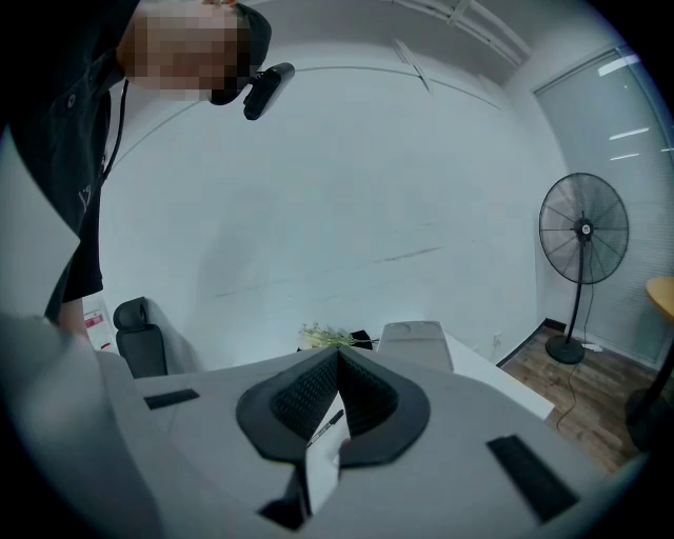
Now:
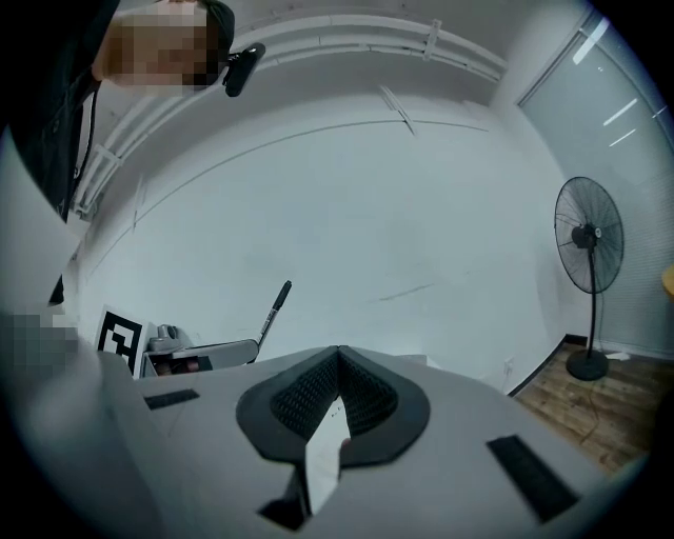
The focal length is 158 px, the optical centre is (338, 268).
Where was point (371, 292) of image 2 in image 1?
[376, 249]
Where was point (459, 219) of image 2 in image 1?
[470, 184]
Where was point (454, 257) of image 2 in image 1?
[462, 222]
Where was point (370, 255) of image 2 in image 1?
[377, 207]
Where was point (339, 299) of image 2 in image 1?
[340, 256]
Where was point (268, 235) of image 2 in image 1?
[253, 177]
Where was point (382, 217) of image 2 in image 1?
[393, 166]
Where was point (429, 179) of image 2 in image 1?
[442, 137]
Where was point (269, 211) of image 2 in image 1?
[256, 148]
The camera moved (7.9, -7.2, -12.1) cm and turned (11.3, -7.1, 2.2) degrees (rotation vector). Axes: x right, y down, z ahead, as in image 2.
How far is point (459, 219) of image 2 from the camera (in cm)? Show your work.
In image 1: (470, 184)
Lens distortion: too large to triangulate
Depth by eye ≈ 75.4 cm
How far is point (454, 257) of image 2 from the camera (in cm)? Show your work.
In image 1: (462, 222)
Lens distortion: too large to triangulate
Depth by eye ≈ 73.6 cm
